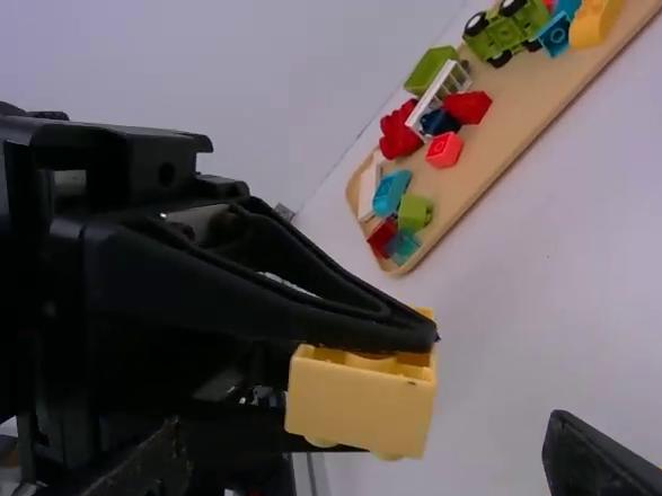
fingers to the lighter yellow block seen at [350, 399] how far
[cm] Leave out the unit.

1

